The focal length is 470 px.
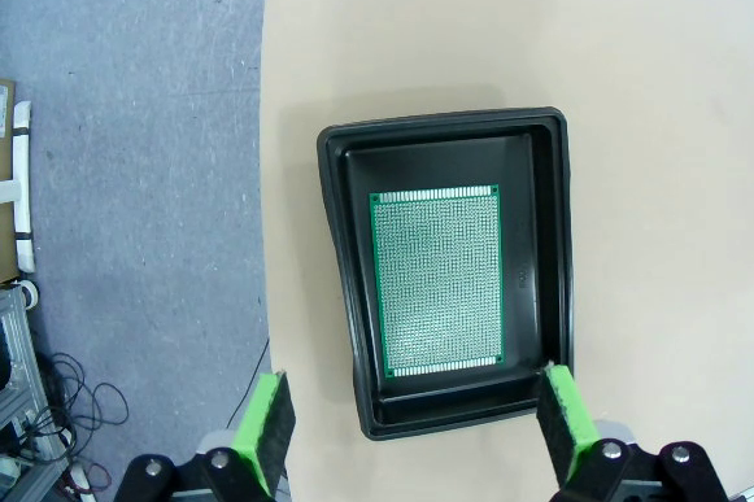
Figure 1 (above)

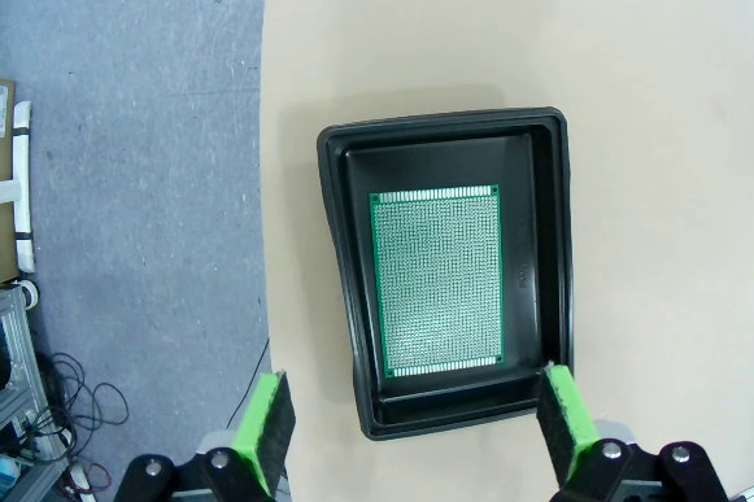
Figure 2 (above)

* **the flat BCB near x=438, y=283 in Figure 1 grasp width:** 78 mm
